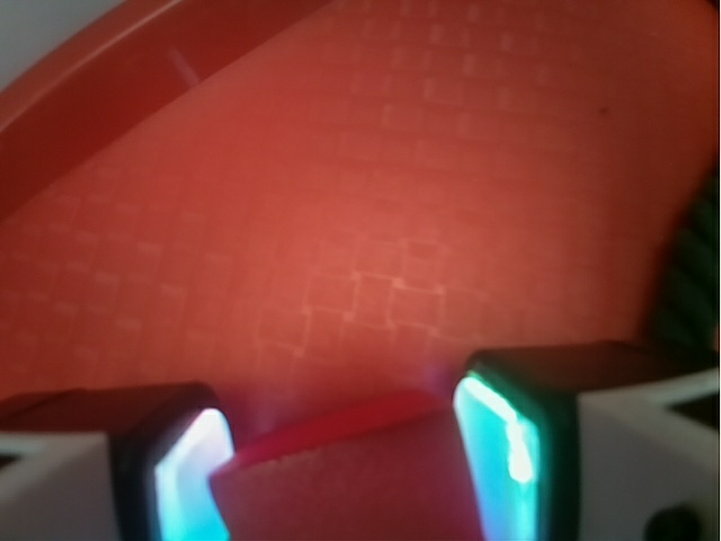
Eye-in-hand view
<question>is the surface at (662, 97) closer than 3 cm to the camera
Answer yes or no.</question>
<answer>No</answer>
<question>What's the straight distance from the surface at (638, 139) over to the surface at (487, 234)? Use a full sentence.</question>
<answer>A straight line from the surface at (638, 139) to the surface at (487, 234) would be 4.3 cm long.</answer>
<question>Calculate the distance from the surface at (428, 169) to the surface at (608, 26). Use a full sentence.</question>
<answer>The real-world distance between the surface at (428, 169) and the surface at (608, 26) is approximately 6.2 cm.</answer>
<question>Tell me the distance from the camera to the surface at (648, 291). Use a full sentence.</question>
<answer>In this image, the depth of the surface at (648, 291) is roughly 7.1 cm.</answer>
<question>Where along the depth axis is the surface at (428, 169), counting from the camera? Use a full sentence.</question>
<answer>From the lens, the surface at (428, 169) is about 7.9 cm away.</answer>
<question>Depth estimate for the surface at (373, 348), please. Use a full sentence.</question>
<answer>Relative to the camera, the surface at (373, 348) sits at a depth of 7.3 cm.</answer>
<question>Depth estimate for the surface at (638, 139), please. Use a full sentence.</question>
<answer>The distance between the lens and the surface at (638, 139) is 7.7 cm.</answer>
